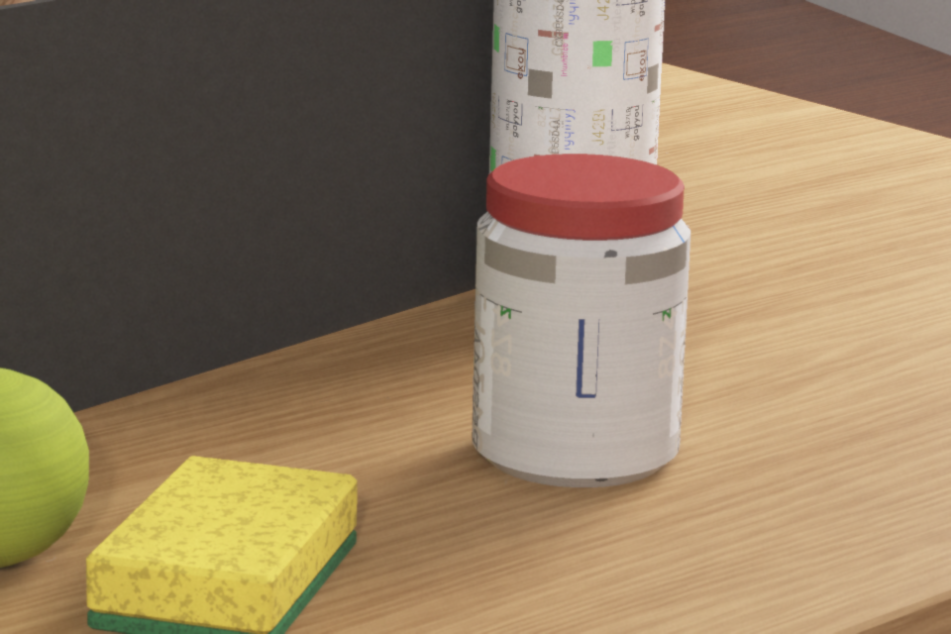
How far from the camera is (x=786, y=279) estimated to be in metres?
1.32

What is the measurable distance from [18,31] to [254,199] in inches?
6.04

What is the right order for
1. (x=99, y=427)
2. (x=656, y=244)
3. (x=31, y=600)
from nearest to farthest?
(x=31, y=600), (x=656, y=244), (x=99, y=427)

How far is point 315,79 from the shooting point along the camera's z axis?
3.867 feet

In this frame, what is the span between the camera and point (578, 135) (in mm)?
1212

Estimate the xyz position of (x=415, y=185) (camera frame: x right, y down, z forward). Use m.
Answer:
(-0.027, -0.059, 1.243)

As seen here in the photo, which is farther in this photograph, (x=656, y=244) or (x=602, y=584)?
(x=656, y=244)

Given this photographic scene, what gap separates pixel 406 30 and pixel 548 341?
0.778 ft

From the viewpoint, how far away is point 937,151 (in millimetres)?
1566

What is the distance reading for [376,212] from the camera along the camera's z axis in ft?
4.03

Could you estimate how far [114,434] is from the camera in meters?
1.09

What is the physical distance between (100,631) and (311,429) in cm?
20.7

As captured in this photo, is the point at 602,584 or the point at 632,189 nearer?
the point at 602,584

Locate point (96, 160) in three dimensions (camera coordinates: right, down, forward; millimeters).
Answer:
(-151, -62, 1095)

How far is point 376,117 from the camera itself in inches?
47.76

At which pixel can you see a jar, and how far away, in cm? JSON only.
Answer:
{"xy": [580, 319], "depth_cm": 102.4}

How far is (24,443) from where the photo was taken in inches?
36.70
